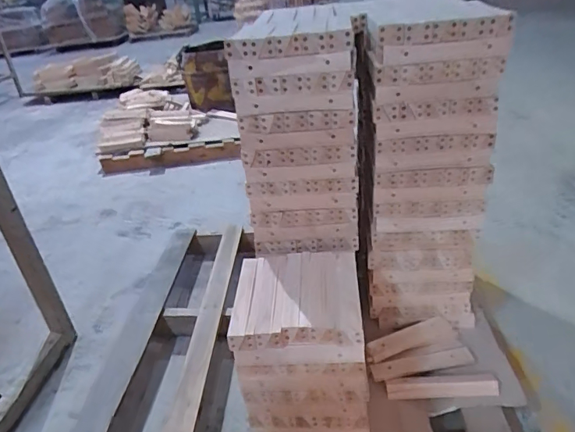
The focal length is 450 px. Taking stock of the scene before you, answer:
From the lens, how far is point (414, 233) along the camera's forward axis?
3.653 ft

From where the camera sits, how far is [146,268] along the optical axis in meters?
1.914

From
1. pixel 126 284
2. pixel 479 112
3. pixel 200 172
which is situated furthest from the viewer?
pixel 200 172

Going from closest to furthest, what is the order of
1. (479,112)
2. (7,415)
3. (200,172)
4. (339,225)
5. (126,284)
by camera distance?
1. (479,112)
2. (339,225)
3. (7,415)
4. (126,284)
5. (200,172)

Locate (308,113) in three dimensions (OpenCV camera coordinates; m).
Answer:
(0.045, -0.221, 0.979)

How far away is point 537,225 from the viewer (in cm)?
171.7

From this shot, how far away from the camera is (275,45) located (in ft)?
3.273

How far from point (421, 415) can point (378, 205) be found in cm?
48.2

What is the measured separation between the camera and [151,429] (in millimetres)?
1315

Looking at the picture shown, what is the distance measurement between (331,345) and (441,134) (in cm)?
49.3

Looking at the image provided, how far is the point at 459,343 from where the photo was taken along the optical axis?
45.28 inches

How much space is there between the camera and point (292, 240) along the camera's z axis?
1.140 m

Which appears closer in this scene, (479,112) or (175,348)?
(479,112)

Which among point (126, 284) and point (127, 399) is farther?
point (126, 284)

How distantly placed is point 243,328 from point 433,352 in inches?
20.23

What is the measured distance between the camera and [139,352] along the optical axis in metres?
1.454

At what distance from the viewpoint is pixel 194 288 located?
1731 millimetres

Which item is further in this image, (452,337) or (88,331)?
(88,331)

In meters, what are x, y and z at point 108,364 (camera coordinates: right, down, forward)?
(-0.570, 0.473, 1.434)

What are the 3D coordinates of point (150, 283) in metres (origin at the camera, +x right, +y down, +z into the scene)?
(-0.503, 0.250, 1.658)

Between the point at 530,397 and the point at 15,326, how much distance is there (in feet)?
5.856

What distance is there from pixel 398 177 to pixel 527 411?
0.619 m

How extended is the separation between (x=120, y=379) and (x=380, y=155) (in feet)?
3.305
